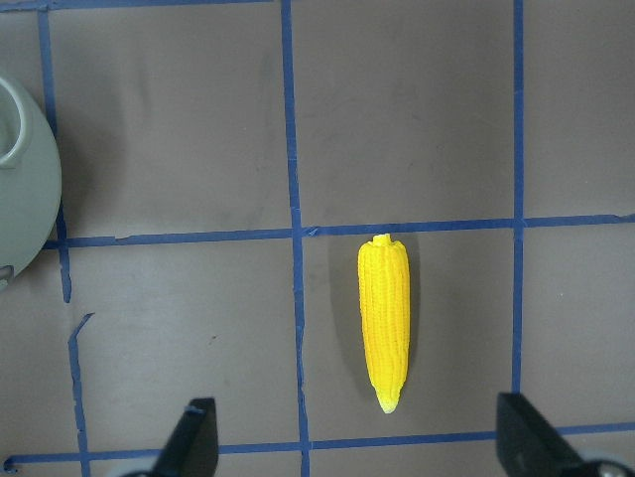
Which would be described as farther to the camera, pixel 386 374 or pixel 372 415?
pixel 372 415

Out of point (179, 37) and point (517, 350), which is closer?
point (179, 37)

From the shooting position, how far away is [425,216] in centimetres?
48.5

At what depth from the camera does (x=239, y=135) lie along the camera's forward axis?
0.471 metres

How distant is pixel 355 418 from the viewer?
0.509m

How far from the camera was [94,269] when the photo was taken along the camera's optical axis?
482 millimetres

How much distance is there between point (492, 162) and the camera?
480mm

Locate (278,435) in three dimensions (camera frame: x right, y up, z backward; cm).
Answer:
(-4.5, -21.6, -50.9)

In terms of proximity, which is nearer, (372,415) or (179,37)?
(179,37)

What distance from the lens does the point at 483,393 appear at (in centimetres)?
51.0

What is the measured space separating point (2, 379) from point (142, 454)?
0.170m

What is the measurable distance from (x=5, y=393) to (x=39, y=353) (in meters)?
0.059

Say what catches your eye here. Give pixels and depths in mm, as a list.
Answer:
- corn (384, 317): 454 mm

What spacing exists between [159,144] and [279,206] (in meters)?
0.137

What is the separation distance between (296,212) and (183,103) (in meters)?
0.158

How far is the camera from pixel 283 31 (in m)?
0.460

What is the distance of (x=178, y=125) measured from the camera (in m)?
0.468

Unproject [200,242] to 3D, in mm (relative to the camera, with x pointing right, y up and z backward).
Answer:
(-123, -3, -482)
